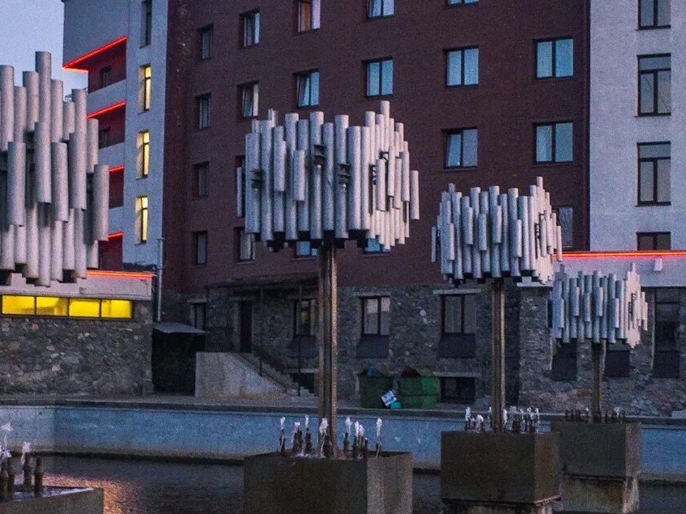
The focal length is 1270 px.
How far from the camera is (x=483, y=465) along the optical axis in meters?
18.3

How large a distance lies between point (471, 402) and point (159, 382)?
16755mm

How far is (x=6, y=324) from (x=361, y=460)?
124 feet

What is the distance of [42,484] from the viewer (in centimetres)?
885

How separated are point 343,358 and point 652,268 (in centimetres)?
1368

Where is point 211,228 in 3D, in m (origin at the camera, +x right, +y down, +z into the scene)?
(-6.10, -1.31, 58.86)

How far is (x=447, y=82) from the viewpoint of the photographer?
166 ft

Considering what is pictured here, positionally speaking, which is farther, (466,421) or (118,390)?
(118,390)

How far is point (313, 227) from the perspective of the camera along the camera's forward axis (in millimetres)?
13718

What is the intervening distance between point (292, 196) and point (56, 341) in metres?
38.3

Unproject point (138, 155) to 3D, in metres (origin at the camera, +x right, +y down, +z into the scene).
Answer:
(-10.24, -5.07, 63.53)

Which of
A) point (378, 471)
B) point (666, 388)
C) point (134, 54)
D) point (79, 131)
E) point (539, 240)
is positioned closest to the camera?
point (79, 131)

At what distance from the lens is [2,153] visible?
8503 mm

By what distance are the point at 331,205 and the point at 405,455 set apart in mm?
2941

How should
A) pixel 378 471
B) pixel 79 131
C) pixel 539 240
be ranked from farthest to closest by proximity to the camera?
pixel 539 240
pixel 378 471
pixel 79 131

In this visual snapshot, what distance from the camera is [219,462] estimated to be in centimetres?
3364

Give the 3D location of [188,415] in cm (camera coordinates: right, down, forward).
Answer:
(-427, 438, 3493)

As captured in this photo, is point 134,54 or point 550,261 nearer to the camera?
point 550,261

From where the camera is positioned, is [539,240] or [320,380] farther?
[539,240]

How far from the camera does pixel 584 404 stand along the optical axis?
44.9 meters

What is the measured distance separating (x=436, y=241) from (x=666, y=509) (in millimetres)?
8639

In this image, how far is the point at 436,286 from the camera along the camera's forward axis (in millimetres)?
49818

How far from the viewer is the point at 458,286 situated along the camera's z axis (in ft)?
160
